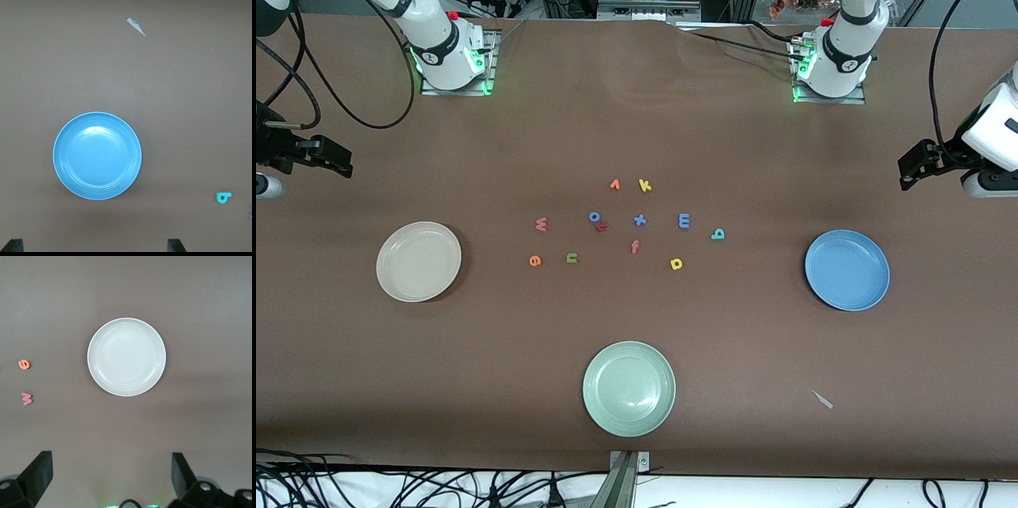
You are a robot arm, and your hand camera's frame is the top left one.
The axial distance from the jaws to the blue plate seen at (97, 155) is 40.0 centimeters.
